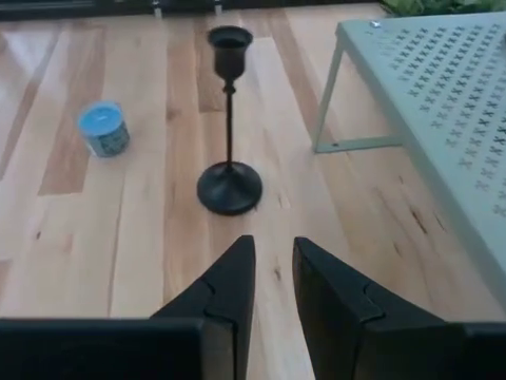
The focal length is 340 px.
Which side edge, left or right, could the blue holder at (101,125) reach with the shorter sideways trip?
left
If you read the photo like a line of English text, does the blue holder at (101,125) come before or after the middle?
before
